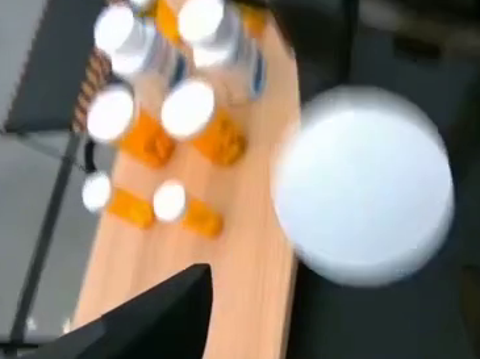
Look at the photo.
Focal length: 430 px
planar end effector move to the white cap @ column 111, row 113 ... left: 15.5 centimetres, up: 1.7 centimetres
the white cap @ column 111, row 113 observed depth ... 33.5 centimetres
